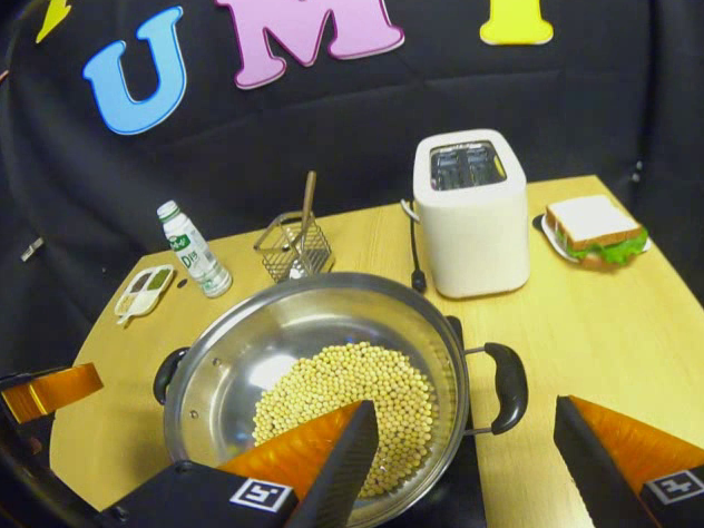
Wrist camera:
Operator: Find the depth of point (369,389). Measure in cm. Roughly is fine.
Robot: around 32 cm
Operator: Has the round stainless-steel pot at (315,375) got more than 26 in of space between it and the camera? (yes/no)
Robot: no
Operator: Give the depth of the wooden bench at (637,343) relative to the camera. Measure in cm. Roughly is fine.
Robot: around 28 cm
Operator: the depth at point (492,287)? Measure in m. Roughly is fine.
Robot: around 0.41 m
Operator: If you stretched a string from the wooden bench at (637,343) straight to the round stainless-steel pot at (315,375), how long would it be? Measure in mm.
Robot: around 347 mm
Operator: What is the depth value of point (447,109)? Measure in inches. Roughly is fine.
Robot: around 27 in
